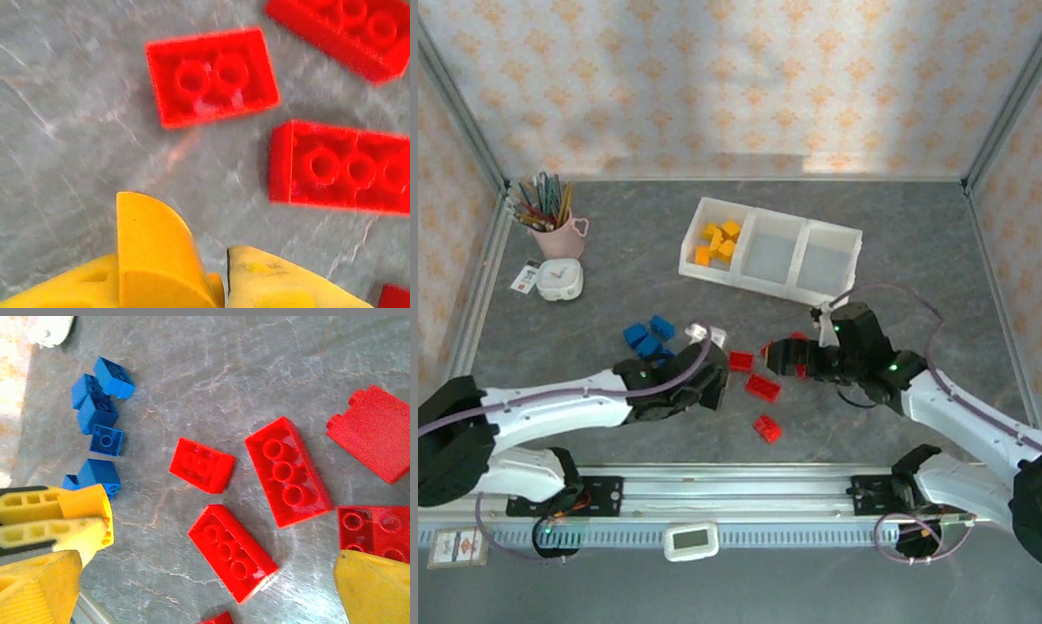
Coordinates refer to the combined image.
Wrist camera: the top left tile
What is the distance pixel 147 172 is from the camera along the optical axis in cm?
16.9

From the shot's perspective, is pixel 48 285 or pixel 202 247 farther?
pixel 202 247

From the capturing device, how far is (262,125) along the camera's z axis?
0.18 meters

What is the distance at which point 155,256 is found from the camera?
0.07 metres

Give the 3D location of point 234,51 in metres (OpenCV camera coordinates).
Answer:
(0.012, -0.042, 0.167)

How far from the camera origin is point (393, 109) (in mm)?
200

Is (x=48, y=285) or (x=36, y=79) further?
(x=36, y=79)

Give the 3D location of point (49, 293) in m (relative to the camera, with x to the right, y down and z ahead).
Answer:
(-0.027, 0.024, 0.072)

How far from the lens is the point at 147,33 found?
175 millimetres

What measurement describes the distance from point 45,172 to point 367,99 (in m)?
0.15

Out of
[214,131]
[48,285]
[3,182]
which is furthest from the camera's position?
[214,131]

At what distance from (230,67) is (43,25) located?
0.264 feet

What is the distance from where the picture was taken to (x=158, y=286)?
2.68 inches

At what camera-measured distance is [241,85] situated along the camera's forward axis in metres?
0.16

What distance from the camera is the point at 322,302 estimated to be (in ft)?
0.23

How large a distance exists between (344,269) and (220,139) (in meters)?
0.08

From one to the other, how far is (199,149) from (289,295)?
0.348 feet
